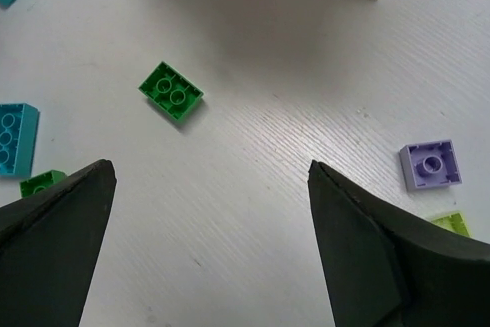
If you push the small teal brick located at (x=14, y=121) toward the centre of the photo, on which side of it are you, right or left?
left

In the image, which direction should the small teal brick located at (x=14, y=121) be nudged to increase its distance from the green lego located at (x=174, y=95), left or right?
left

